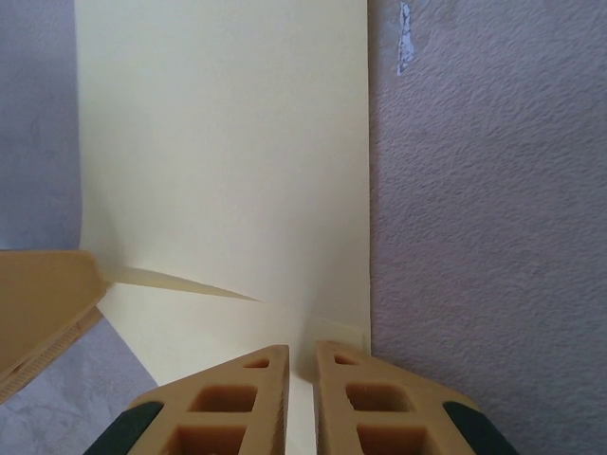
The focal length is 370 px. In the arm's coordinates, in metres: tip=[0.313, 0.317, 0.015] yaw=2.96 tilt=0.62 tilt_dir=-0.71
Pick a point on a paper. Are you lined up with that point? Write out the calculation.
Paper: at (224, 118)
Spot straight below the gripper: (308, 356)
Offset right in the picture ≈ -0.024 m
Offset up in the picture ≈ 0.061 m
Picture right, in the arm's axes = (cos(yaw), sin(yaw)) = (cos(2.96), sin(2.96)) = (-0.984, 0.181)
Picture up, in the arm's axes = (-sin(yaw), cos(yaw)) = (-0.181, -0.984)
Move = offset right × picture right + offset up × picture up = -0.024 × (-0.984, 0.181) + 0.061 × (-0.181, -0.984) = (0.013, -0.064) m
New position = tip + move = (0.313, 0.317) + (0.013, -0.064) = (0.326, 0.253) m
Distance to move = √(0.013² + (-0.064)²) = 0.065 m
Lined up (within 0.02 m)? 0.065 ≥ 0.02, so no
